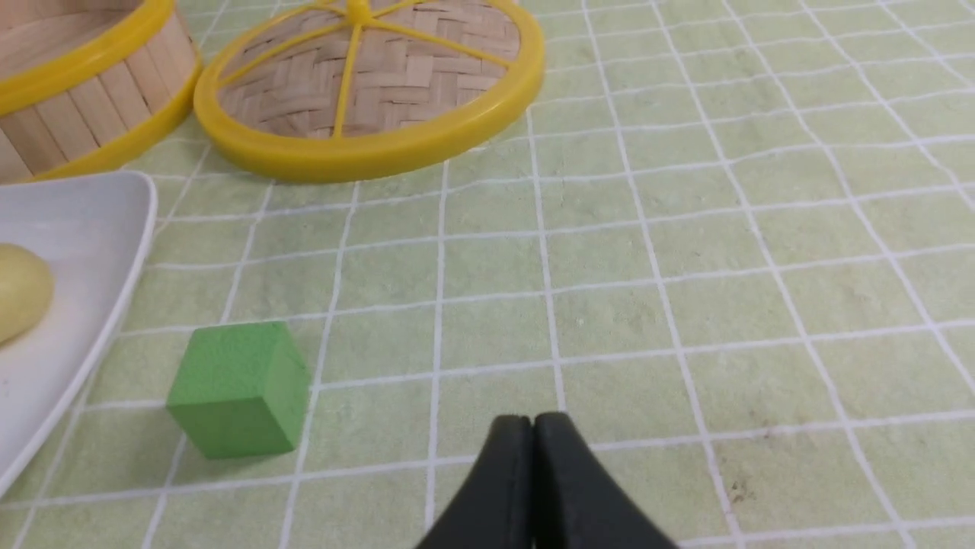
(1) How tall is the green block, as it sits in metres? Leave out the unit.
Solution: 0.035
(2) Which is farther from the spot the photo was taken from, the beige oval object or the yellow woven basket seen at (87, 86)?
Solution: yellow woven basket
